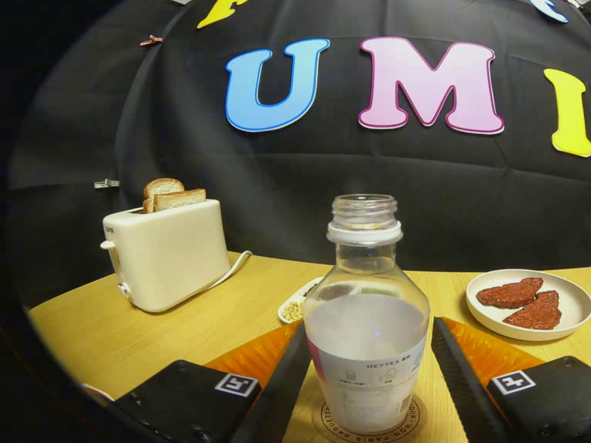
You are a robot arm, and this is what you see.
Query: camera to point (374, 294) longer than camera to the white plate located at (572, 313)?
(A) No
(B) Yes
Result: A
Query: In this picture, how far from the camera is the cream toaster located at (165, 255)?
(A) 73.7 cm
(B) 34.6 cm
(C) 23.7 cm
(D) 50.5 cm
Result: B
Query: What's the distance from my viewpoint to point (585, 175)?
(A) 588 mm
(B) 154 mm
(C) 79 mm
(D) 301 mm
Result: D
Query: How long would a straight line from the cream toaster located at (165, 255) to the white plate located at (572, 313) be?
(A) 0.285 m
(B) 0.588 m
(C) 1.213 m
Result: B
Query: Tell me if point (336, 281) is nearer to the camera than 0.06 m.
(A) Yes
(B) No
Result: B
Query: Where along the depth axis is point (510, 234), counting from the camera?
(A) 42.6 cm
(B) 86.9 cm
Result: A
